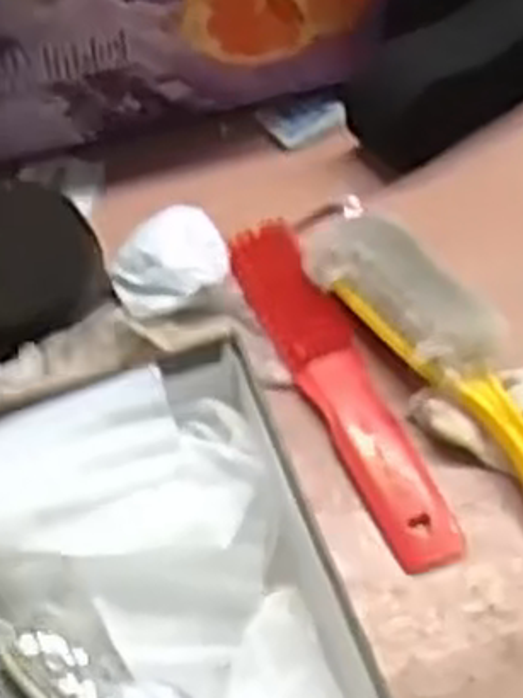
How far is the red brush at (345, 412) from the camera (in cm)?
60.3
